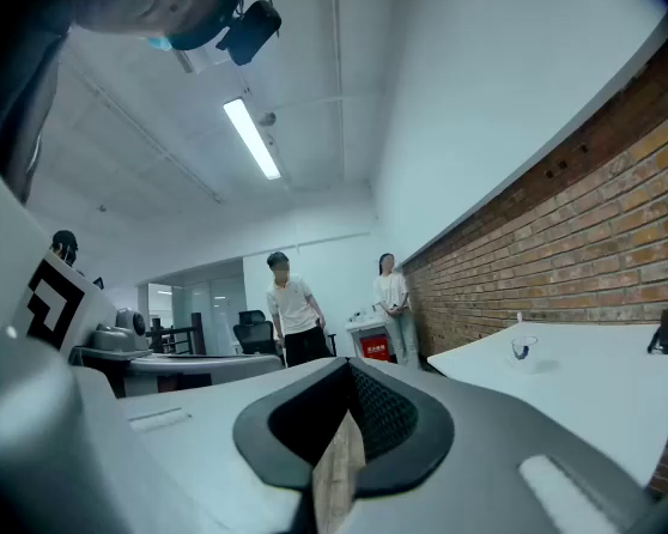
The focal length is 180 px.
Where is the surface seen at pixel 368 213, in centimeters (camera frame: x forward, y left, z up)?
(298.4, -57.8, 91.7)

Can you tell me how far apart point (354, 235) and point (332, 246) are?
0.42m

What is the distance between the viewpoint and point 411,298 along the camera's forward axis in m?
2.44

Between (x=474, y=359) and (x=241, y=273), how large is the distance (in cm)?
356.5

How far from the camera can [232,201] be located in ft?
10.72

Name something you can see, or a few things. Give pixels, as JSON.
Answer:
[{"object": "toothbrush", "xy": [518, 320]}, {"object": "cup", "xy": [522, 347]}]

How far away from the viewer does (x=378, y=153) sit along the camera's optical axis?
2134 mm

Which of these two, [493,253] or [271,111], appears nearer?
[493,253]

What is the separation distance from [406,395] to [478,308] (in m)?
1.36

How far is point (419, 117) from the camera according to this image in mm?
1006

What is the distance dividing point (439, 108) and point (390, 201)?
4.577ft

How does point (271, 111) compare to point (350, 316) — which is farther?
point (350, 316)

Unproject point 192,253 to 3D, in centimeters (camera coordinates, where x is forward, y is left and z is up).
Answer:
(319.4, 287.9, 27.5)

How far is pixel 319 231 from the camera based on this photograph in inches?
118.84

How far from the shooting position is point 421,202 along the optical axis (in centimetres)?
134.7

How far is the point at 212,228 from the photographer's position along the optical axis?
10.560 ft

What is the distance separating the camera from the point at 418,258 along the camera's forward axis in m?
1.95

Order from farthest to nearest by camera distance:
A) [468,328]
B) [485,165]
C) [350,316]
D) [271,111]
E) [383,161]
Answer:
1. [350,316]
2. [383,161]
3. [271,111]
4. [468,328]
5. [485,165]
